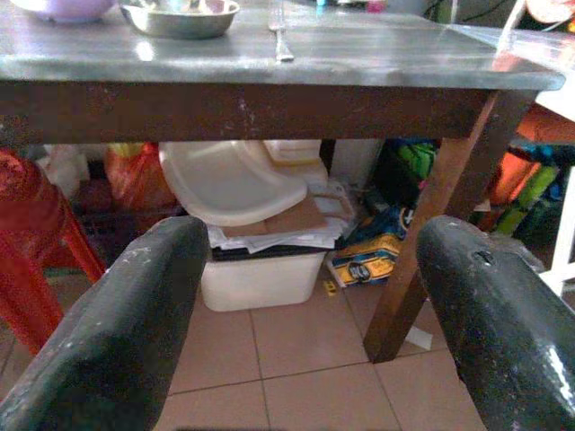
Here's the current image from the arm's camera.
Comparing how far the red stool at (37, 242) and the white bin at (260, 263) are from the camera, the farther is the white bin.
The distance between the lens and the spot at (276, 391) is 84.6cm.
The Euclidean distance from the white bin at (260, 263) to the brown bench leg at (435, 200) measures 44.5cm.
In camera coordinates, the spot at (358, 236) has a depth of 102.2cm.
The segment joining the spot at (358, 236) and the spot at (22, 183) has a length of 76.9cm.
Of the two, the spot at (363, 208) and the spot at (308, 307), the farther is the spot at (363, 208).
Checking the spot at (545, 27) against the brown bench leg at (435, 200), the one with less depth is the brown bench leg at (435, 200).
